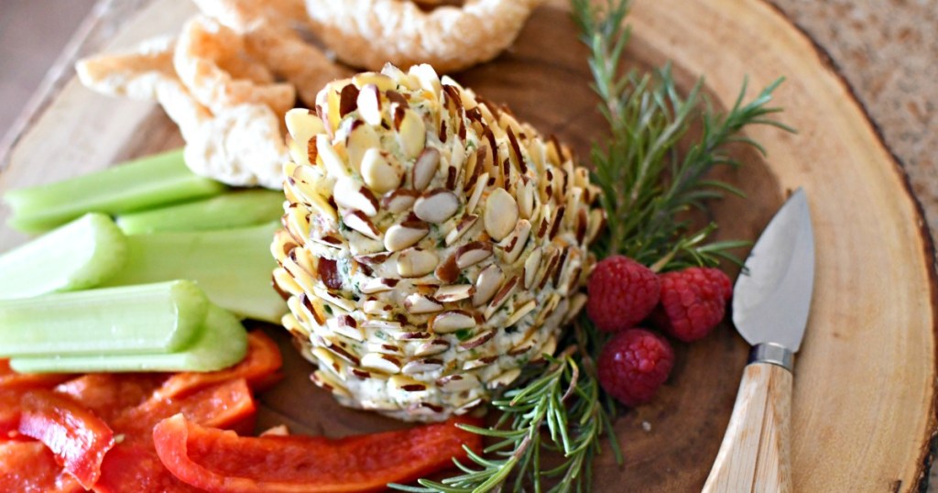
**What's the distance to the red bell pepper slice at (305,457) from the camera position?**
34.6 cm

**How far does the camera sit from the red pepper strip at (192,407)?**
35.8 cm

**please estimate depth for the pine cone cheese ball at (427,242)**
31.1 cm

**What's the depth of the raspberry at (692,301) in this frame?**
34.2 cm

**What's the distance from my viewpoint to the knife blade at (778,279)?**
35.2 cm

**So how far away from us is the celery stick at (191,357) in this picture?**
35.6 cm

